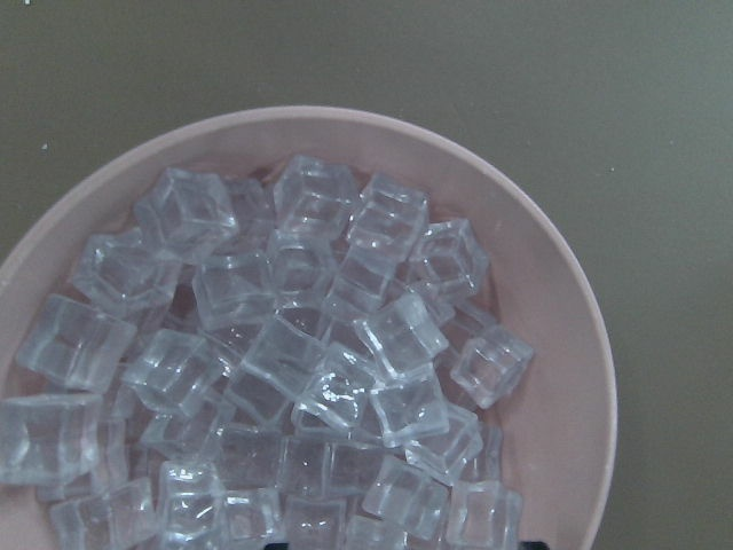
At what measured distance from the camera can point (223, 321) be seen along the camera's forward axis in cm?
18.8

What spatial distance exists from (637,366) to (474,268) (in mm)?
155

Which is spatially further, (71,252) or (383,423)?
(383,423)

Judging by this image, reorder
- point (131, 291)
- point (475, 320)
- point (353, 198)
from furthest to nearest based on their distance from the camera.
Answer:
1. point (475, 320)
2. point (353, 198)
3. point (131, 291)

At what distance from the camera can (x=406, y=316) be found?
0.198 meters

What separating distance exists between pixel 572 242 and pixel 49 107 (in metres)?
0.256

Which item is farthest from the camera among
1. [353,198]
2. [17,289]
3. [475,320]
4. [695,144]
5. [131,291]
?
[695,144]

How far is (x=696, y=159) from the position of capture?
302mm

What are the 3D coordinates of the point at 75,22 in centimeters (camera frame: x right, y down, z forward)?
(-12.3, -10.8, 22.4)

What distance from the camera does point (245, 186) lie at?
185 mm

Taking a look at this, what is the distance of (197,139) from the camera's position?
0.485ft

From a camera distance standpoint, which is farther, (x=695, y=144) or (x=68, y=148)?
(x=695, y=144)

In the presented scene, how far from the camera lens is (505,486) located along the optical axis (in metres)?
0.216

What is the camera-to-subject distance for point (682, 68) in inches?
11.70

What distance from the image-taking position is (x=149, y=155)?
143 millimetres

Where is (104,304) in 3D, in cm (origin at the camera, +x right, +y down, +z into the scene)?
(-8.2, 0.8, 16.6)

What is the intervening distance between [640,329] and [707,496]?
11.3cm

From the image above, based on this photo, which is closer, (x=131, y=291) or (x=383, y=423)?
(x=131, y=291)

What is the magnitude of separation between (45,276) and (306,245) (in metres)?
0.082

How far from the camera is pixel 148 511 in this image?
183mm

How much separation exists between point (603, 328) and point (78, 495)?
0.595 ft

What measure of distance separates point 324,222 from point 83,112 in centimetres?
12.2

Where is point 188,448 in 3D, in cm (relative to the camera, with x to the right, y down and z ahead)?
(-6.4, 6.1, 19.2)
